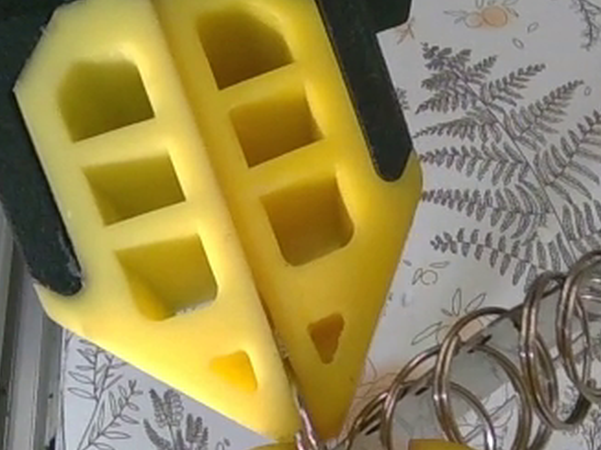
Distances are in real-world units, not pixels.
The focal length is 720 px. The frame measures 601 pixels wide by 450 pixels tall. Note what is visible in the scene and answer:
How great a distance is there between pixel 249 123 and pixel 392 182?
20 mm

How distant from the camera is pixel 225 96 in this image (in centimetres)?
9.2

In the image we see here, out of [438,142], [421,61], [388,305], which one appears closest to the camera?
[388,305]

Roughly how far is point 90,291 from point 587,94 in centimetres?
25.9

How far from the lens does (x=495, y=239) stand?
0.267 meters

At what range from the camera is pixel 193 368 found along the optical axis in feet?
0.301

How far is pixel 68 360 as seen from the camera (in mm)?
265

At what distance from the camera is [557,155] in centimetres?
28.2

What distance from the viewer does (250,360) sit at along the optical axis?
92 millimetres

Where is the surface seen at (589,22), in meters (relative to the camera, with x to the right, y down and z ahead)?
(0.131, -0.092, 0.315)

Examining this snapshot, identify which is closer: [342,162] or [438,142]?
[342,162]

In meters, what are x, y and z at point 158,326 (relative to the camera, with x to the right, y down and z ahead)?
(-0.018, 0.013, 0.092)

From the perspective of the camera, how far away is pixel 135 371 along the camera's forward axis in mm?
259

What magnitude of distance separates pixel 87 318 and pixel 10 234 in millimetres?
227

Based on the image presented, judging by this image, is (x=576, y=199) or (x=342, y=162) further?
(x=576, y=199)

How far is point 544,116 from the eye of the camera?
11.50 inches

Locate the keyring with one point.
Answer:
[563,335]

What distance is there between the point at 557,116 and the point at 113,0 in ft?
0.786
